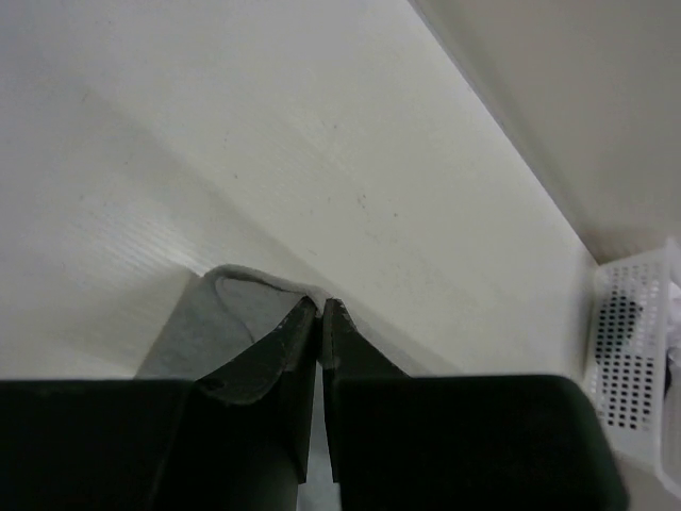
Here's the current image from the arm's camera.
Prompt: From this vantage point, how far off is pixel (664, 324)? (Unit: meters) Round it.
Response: It's 0.57m away.

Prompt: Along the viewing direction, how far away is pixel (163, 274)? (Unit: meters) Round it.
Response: 0.23m from the camera.

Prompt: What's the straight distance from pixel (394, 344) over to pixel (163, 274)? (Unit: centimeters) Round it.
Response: ~20cm

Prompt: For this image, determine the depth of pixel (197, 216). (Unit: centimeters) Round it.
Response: 24cm from the camera.

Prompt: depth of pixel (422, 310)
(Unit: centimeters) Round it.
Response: It's about 38cm away.

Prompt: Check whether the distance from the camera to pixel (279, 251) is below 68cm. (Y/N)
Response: Y

